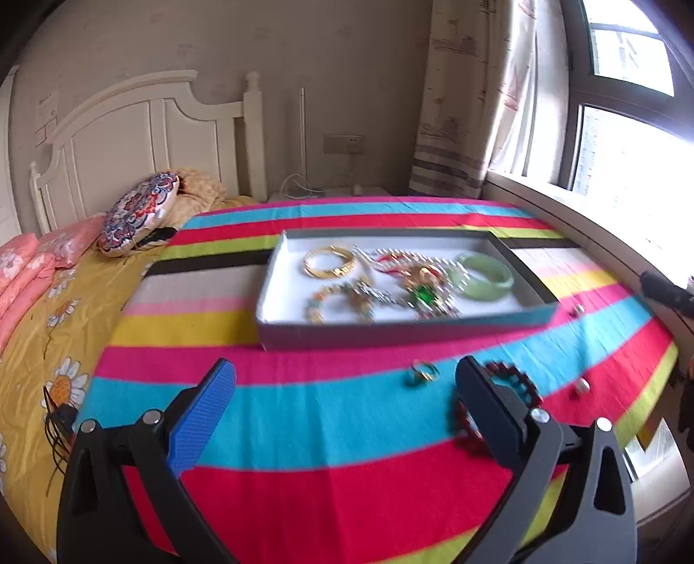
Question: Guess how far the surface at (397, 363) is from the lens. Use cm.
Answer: 19.8 cm.

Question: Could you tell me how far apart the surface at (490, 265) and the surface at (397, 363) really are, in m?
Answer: 0.187 m.

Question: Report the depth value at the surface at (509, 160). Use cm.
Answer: 68.8 cm.

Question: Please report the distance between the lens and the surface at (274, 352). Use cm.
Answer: 20.4 cm.

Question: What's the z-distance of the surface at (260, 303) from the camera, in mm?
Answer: 204 mm.

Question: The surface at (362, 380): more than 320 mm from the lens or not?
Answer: No.

